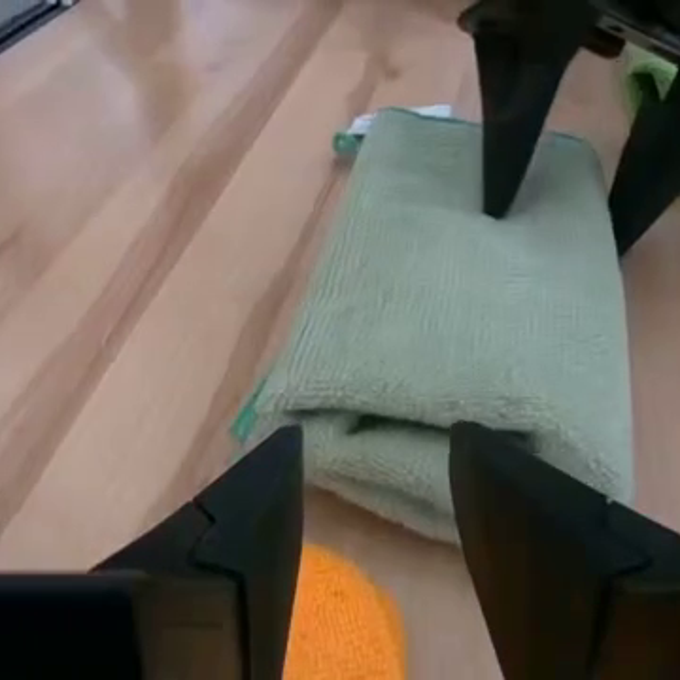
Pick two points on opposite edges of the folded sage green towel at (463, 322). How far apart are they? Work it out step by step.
Real size ≈ 10.0 cm
Endpoints: (318, 265), (629, 388)
Apparent size = √((629 - 318)² + (388 - 265)²) = 334 px
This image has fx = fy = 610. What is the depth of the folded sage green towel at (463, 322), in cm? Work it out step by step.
Distance = focal length × real size / apparent size = 610 × 10.0 / 334 = 18.3 cm
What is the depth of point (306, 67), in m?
0.368
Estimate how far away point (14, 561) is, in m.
0.157
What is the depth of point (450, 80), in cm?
36.1
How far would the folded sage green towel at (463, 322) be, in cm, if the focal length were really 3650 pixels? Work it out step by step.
Distance = focal length × real size / apparent size = 3650 × 10.0 / 334 = 109.3 cm
